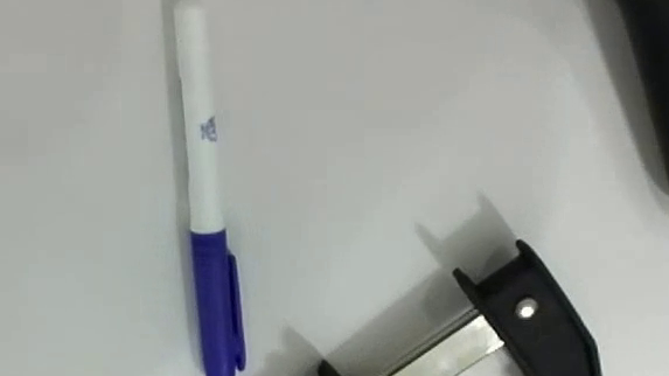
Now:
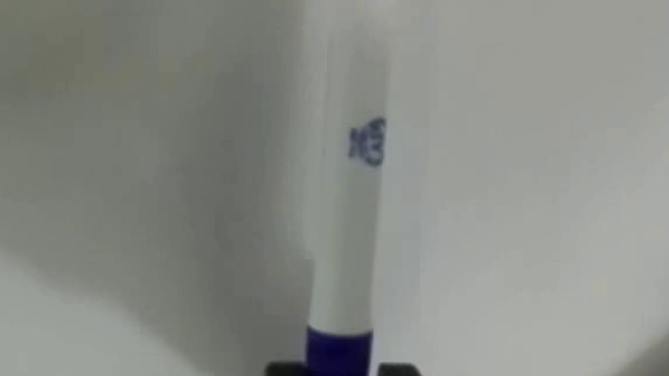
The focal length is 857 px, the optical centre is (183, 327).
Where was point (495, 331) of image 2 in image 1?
[299, 289]
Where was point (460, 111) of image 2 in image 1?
[273, 161]
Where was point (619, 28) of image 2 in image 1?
[364, 117]
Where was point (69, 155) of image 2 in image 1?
[43, 181]
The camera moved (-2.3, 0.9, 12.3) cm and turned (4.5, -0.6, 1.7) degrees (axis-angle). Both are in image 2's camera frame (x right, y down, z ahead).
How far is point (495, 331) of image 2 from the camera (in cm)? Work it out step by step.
In image 1: (299, 289)
Lens distortion: small
Corrected for the turn = (299, 289) rotated by (-4.5, 0.6, -1.7) degrees = (308, 353)
Shift in x = 308 − 495 = -187 px
Pixels from centre = 308 − 183 = 125 px
Depth = (focal length × move right − pixels from centre × move ahead) / shift = (857 × (-2.3) − 125 × 12.3) / (-187) = (-1971.1 − 1537.5) / (-187) = -3508.6 / (-187) = 18.8 cm
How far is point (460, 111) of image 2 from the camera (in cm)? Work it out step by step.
In image 1: (273, 161)
Lens distortion: small
Corrected for the turn = (273, 161) rotated by (-4.5, 0.6, -1.7) degrees = (277, 227)
Shift in x = 277 − 460 = -183 px
Pixels from centre = 277 − 183 = 94 px
Depth = (focal length × move right − pixels from centre × move ahead) / shift = (857 × (-2.3) − 94 × 12.3) / (-183) = (-1971.1 − 1156.2) / (-183) = -3127.3 / (-183) = 17.1 cm
